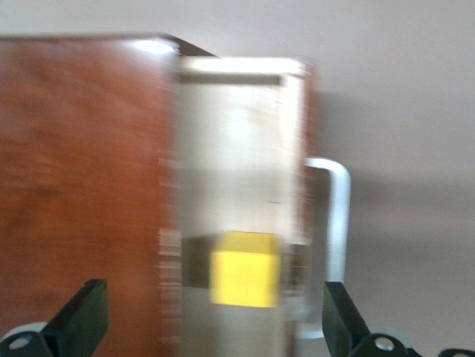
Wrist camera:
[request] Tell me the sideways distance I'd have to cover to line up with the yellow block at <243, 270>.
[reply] right 1.4 cm
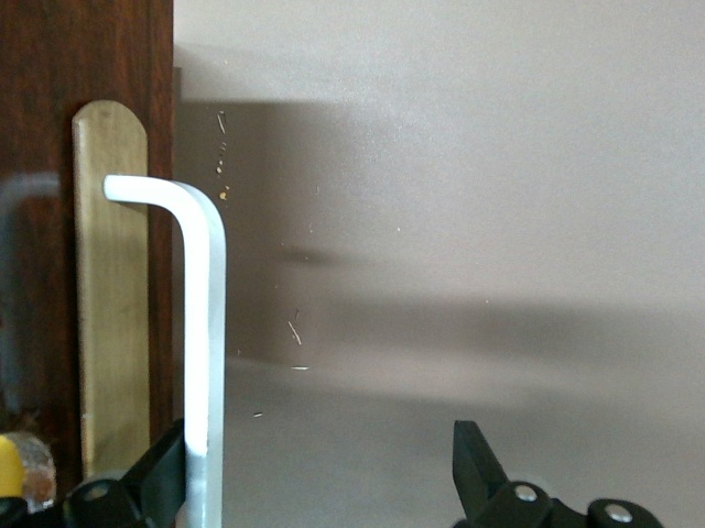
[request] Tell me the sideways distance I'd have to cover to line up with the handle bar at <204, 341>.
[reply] left 3.3 cm
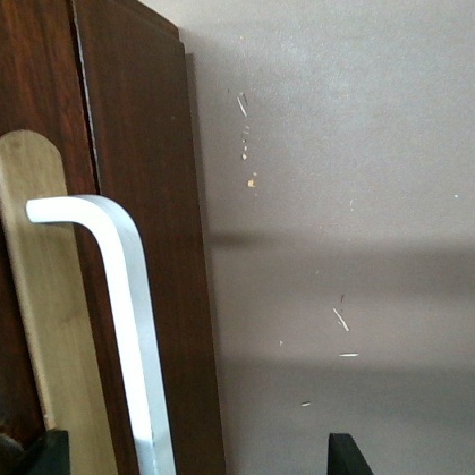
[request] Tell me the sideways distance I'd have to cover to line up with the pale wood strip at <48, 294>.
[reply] left 4.7 cm
